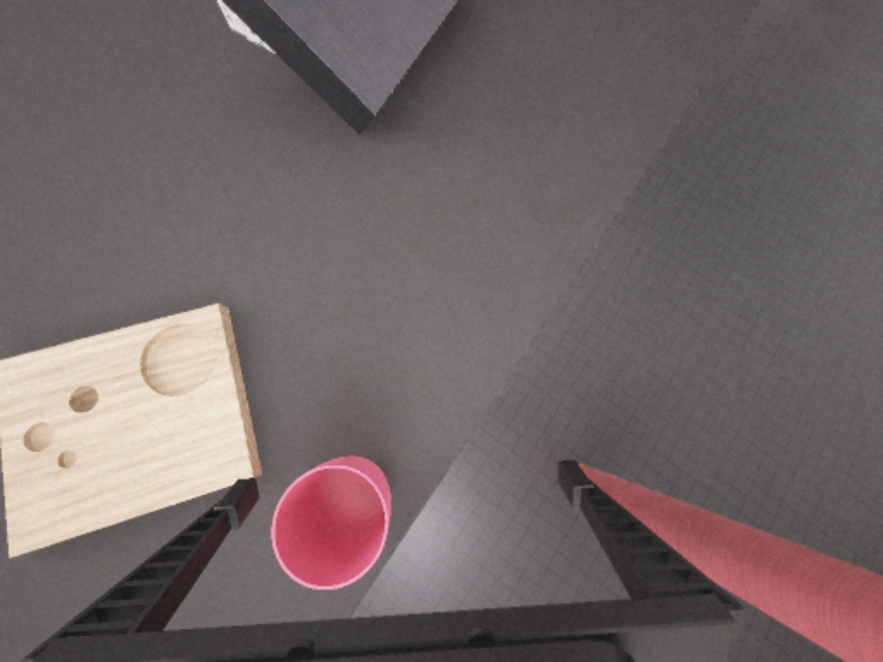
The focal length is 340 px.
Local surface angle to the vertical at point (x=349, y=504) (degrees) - 90°
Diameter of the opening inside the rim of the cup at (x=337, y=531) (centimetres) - 5 cm
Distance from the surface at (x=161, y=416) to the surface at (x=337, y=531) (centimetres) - 13 cm
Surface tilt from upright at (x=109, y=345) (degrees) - 90°
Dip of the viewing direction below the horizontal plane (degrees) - 77°
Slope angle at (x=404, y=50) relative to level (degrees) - 32°
